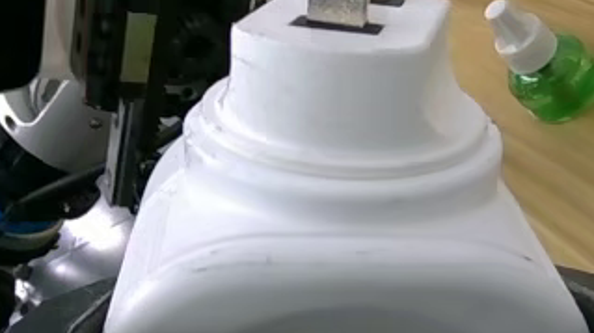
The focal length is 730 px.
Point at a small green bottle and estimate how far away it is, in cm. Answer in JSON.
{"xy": [553, 80], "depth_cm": 38.8}
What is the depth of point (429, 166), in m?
0.075
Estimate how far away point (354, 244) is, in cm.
7.2
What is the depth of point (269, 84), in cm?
7.4
